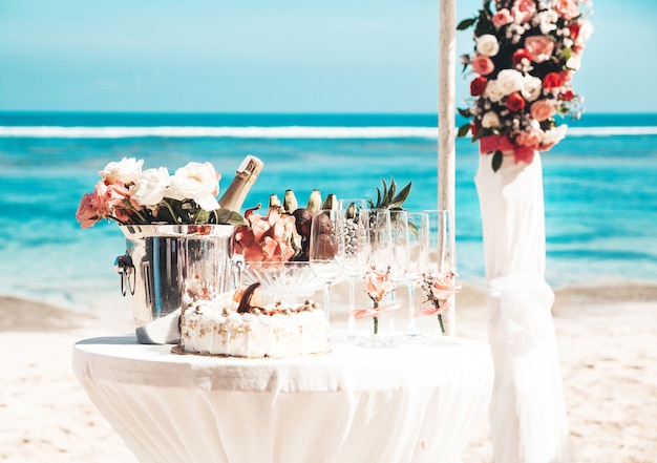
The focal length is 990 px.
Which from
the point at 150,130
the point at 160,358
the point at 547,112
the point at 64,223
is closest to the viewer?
the point at 160,358

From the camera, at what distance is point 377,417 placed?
7.39 feet

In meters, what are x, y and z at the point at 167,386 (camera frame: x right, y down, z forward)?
(-0.37, 0.35, 2.24)

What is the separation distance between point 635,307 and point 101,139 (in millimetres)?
15599

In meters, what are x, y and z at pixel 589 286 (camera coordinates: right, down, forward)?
(3.23, 0.68, 12.23)

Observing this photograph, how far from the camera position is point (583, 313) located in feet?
34.2

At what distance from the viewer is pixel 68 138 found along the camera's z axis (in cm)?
2367

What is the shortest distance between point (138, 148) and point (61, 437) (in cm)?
1733

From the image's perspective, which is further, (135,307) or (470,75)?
(470,75)

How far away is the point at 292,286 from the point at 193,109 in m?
26.9

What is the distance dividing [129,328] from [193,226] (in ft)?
23.9

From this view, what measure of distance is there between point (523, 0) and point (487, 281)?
1082mm

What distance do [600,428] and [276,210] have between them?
3640 millimetres

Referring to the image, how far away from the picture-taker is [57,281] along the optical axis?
39.0 feet

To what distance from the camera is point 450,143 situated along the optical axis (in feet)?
12.8

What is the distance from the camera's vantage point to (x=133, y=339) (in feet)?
8.82

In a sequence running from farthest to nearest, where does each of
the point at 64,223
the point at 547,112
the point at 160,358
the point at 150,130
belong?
the point at 150,130 → the point at 64,223 → the point at 547,112 → the point at 160,358

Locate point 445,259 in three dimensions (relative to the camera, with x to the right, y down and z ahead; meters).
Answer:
(0.30, 0.07, 2.55)

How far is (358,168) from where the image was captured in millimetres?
20688

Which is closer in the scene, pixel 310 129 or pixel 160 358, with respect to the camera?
pixel 160 358

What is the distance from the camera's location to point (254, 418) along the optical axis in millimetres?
2227

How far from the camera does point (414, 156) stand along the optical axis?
22.5m

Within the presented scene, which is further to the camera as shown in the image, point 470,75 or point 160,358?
point 470,75
